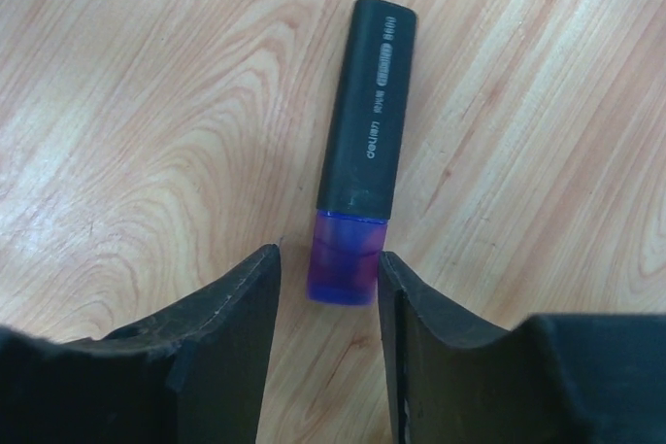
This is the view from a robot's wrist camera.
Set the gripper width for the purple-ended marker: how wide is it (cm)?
2.5 centimeters
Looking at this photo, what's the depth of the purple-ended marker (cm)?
14.1 centimeters
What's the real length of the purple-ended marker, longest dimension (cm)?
10.6 centimeters
